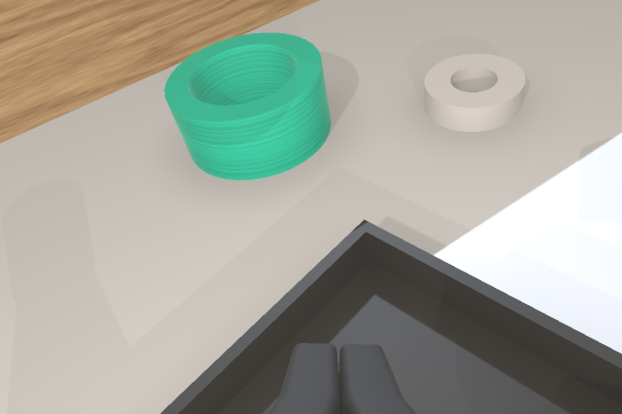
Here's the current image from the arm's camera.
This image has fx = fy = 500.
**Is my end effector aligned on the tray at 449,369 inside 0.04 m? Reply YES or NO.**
NO

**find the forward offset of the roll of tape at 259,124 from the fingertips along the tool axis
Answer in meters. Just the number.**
0.229

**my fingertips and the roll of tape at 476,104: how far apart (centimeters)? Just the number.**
27.3

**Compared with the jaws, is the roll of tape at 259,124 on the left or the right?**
left

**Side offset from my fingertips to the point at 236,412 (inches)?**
left by 1.7

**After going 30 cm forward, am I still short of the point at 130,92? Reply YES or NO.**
YES

